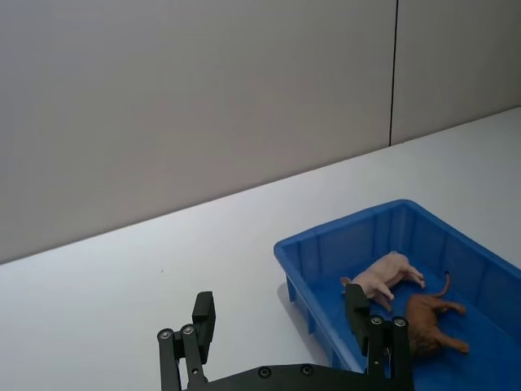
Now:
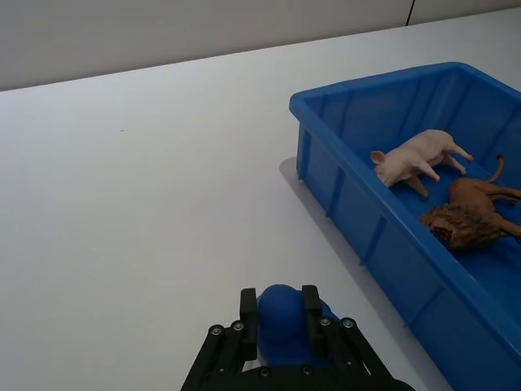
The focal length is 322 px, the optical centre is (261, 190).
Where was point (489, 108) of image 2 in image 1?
[431, 235]
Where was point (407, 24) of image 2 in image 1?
[390, 144]
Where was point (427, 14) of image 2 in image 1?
[406, 134]
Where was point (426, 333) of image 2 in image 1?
out of view
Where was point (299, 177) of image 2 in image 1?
[291, 300]
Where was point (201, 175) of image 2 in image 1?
[217, 302]
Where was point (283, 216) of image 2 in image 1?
[277, 334]
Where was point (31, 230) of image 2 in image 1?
[98, 354]
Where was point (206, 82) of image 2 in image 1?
[225, 218]
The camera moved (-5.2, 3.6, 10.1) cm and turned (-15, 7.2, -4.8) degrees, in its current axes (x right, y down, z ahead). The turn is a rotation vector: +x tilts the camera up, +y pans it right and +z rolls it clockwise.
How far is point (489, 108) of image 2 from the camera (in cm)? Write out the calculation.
Same point in image 1: (431, 235)
Lens distortion: small
With the camera's turn undone = (431, 235) rotated by (15, -7.2, 4.8) degrees = (381, 162)
Parallax in x = 381 - 489 = -108 px
Pixels from centre = 381 - 261 = 120 px
Depth = (focal length * move right - pixels from centre * move ahead) / parallax = (322 * (-5.2) - 120 * 10.1) / (-108) = (-1674.4 - 1212) / (-108) = -2886.4 / (-108) = 26.7 cm
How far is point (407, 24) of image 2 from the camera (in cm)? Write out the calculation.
Same point in image 1: (390, 144)
Lens distortion: small
With the camera's turn undone = (390, 144) rotated by (15, -7.2, 4.8) degrees = (359, 67)
Parallax in x = 359 - 407 = -48 px
Pixels from centre = 359 - 261 = 98 px
Depth = (focal length * move right - pixels from centre * move ahead) / parallax = (322 * (-5.2) - 98 * 10.1) / (-48) = (-1674.4 - 989.8) / (-48) = -2664.2 / (-48) = 55.5 cm
